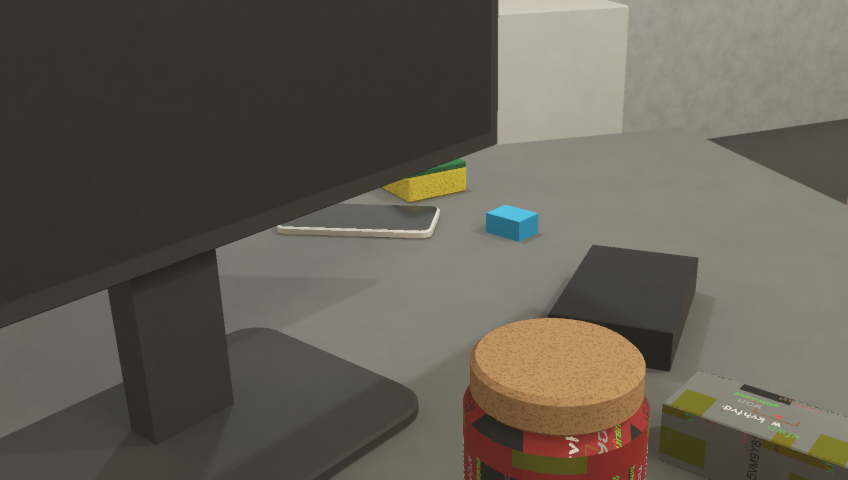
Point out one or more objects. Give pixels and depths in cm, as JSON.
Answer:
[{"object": "jar", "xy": [555, 404], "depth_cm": 29.5}, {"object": "block", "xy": [512, 223], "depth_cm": 80.5}]

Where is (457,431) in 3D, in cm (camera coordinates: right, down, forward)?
(2.0, 11.3, 53.0)

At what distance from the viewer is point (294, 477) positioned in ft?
1.562

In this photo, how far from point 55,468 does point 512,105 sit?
65.11 inches

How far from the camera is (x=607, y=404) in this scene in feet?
0.976

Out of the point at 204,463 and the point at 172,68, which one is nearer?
the point at 172,68

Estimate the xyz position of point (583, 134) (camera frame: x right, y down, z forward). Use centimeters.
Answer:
(37.4, -24.7, 210.4)

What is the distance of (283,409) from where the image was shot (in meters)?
0.538

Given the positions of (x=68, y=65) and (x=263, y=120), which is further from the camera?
(x=263, y=120)

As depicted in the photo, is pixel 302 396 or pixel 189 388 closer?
pixel 189 388

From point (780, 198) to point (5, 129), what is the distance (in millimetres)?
739

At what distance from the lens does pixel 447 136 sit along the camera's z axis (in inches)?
24.83

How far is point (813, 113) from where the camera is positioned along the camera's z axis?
14.048 feet

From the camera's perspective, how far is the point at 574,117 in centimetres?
208.3

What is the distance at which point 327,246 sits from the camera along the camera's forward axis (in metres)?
0.808

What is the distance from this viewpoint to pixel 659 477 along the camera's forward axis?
484mm

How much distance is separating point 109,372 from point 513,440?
0.387m

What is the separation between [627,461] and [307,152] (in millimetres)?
293
